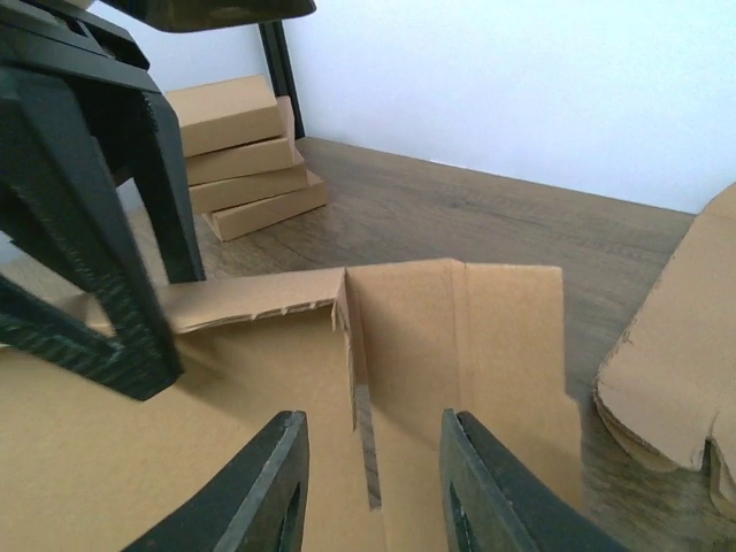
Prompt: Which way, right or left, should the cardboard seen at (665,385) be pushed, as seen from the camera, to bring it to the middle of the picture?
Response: left

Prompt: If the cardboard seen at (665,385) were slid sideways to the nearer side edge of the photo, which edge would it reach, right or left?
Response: right

